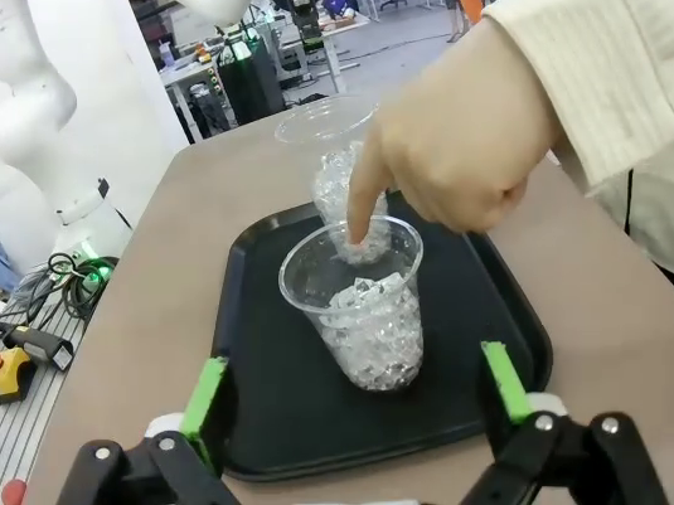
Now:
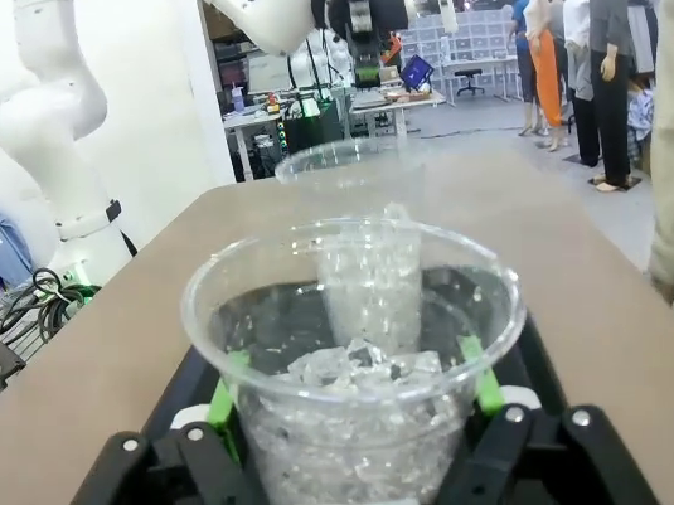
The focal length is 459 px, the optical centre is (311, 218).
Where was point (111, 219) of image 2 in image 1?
[103, 196]
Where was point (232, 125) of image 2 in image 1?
[168, 82]
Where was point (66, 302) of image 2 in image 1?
[81, 278]
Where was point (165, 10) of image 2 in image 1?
out of view
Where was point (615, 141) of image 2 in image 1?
hidden
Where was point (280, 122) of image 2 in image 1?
[212, 69]
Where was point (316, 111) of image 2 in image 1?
[247, 53]
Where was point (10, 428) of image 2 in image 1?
[101, 379]
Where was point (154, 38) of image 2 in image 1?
[85, 18]
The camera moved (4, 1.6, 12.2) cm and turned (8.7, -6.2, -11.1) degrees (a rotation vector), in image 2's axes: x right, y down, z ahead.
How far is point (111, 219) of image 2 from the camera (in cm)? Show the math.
Same point in image 1: (103, 196)
Lens distortion: too large to triangulate
Estimated depth: about 74.9 cm
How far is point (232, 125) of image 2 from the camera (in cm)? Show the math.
Same point in image 1: (168, 82)
Lens distortion: too large to triangulate
Estimated depth: about 284.7 cm
